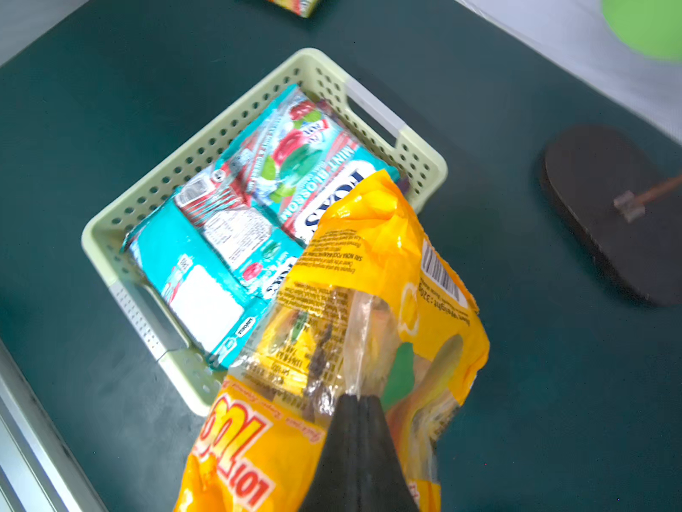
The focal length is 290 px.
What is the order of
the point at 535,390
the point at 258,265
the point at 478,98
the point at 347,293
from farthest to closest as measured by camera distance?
the point at 478,98, the point at 535,390, the point at 258,265, the point at 347,293

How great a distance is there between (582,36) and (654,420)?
0.431 metres

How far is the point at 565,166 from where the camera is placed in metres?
0.328

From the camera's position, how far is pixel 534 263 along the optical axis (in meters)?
0.324

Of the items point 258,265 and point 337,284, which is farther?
point 258,265

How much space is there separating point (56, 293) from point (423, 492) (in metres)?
0.453

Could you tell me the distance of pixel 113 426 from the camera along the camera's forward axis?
319mm

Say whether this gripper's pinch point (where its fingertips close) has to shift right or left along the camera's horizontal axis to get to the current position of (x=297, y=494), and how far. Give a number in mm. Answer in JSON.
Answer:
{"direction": "left", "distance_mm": 18}

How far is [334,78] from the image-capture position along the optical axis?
1.013 ft

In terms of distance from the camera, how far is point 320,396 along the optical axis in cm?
9.9

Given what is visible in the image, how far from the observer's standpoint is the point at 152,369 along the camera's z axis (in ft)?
1.088

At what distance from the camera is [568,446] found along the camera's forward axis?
0.277m

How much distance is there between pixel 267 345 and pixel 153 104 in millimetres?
468

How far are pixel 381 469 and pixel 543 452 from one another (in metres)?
0.317

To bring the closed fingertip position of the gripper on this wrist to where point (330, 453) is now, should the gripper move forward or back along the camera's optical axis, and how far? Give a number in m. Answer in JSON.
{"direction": "back", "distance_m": 0.027}

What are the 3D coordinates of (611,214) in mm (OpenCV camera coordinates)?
(306, -43, 309)

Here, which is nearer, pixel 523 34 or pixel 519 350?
pixel 519 350

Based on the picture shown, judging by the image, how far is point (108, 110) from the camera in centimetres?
43.5

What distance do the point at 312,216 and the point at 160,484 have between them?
293 millimetres

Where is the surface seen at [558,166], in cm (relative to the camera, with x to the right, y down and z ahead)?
(26.1, -10.0, 32.9)

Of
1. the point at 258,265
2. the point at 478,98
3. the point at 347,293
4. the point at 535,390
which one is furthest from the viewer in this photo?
the point at 478,98

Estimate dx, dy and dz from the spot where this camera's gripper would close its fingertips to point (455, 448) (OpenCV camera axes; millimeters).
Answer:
(110, 130, 189)

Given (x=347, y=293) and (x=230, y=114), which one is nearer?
(x=347, y=293)

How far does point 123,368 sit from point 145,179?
0.198 metres

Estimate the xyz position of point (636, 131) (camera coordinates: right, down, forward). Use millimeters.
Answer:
(389, -153, 355)

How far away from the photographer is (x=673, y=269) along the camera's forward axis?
0.290 m

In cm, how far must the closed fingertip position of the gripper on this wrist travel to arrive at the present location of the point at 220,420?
4.9
